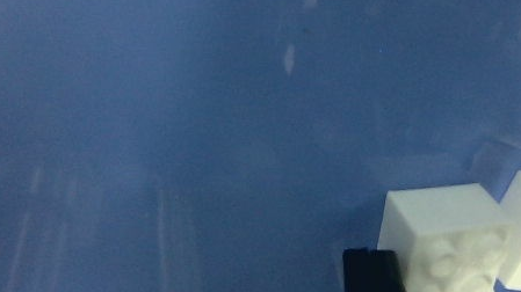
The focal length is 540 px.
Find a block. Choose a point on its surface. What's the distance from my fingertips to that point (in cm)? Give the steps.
Where the fingertips would meet: pixel (368, 284), depth ≈ 16.0 cm
Block: pixel (446, 233), depth ≈ 14.3 cm
Forward = object depth - fingertip depth = 14.3 - 16.0 = -1.7 cm
Right of the fingertips ≈ 1.9 cm
Down from the fingertips ≈ -2.0 cm
Distance = √(forward² + right² + down²) = √((-1.7)² + 1.9² + (-2.0)²) = 3.2 cm
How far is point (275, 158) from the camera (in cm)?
14.2
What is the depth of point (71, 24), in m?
0.11
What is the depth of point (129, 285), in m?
0.14
